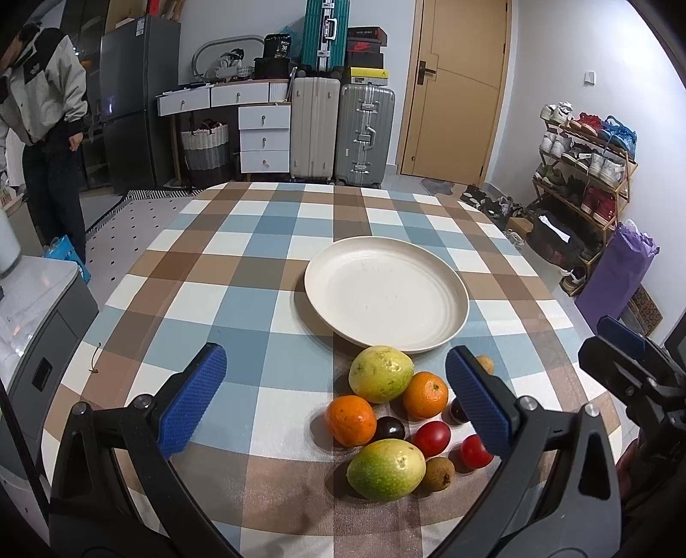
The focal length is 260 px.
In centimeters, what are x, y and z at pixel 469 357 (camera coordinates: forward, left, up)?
(9.4, -5.5, -3.6)

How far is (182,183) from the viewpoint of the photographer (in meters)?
1.710

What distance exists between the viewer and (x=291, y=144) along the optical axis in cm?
157.9

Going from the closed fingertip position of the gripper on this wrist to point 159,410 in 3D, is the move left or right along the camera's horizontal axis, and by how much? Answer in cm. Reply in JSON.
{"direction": "left", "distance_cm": 5.3}

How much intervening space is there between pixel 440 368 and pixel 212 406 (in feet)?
0.729

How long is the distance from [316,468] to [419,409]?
94mm

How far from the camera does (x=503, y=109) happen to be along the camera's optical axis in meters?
1.744

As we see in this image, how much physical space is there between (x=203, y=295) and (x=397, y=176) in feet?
7.100

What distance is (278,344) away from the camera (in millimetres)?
252

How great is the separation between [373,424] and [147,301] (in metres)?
0.294

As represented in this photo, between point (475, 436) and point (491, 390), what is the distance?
141 millimetres

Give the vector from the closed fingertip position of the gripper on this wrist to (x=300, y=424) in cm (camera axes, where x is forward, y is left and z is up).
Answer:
(5.7, 2.9, -9.3)

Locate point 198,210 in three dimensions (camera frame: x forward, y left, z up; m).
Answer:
(0.466, 0.274, 0.116)

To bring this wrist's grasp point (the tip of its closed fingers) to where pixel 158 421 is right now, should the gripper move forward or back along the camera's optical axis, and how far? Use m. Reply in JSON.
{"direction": "back", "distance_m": 0.077}

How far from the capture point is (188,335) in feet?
0.796

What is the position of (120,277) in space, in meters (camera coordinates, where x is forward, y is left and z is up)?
(0.914, 0.992, -0.038)

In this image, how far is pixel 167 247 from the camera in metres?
0.360

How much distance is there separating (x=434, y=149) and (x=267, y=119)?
4.770 ft

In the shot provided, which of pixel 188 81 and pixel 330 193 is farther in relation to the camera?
pixel 188 81

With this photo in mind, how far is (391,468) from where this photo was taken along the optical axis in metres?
0.126

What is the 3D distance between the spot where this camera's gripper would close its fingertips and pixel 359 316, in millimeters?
158

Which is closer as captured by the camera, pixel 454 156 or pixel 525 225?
pixel 525 225

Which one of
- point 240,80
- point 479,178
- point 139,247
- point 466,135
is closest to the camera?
point 139,247

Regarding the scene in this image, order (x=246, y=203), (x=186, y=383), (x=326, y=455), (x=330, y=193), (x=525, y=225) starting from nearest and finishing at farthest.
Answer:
(x=186, y=383) → (x=326, y=455) → (x=246, y=203) → (x=330, y=193) → (x=525, y=225)

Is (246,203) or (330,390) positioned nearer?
(330,390)

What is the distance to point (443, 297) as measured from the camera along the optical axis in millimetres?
319

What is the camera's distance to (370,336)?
0.265 m
